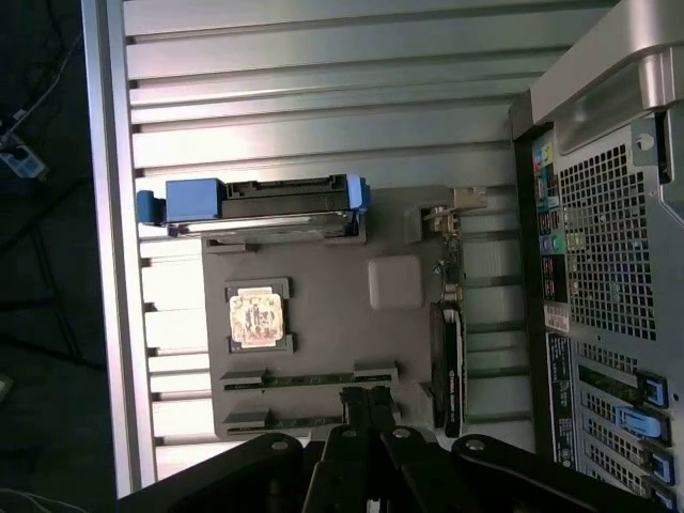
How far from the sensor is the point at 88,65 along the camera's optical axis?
370 millimetres

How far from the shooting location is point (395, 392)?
0.356 metres

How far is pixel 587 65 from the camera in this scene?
240 millimetres

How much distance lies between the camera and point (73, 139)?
119.1cm

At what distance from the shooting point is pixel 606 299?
0.263m

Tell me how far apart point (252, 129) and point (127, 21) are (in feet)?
0.489

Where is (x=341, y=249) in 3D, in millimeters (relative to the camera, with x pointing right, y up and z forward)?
(1, 10, 358)

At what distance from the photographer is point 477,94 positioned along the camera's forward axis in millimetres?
367

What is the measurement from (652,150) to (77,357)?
124.6 cm

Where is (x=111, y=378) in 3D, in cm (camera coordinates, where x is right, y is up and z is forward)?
(-20.3, -10.4, 37.0)

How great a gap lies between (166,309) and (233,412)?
0.355 feet

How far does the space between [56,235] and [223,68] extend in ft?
3.526

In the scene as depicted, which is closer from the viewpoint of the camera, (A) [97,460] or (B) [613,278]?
(B) [613,278]

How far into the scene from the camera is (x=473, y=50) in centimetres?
36.7

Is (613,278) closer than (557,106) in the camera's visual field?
Yes

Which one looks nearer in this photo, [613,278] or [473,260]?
[613,278]

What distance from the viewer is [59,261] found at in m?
1.177

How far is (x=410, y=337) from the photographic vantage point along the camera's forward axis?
0.357 m

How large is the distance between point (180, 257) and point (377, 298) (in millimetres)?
219

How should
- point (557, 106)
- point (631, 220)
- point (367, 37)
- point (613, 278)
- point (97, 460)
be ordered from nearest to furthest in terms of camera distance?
1. point (631, 220)
2. point (613, 278)
3. point (557, 106)
4. point (367, 37)
5. point (97, 460)

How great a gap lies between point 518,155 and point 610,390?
19.1cm

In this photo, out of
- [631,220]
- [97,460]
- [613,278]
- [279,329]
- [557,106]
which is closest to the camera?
[631,220]

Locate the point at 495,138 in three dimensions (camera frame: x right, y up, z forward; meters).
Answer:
(0.135, 0.108, 0.366)
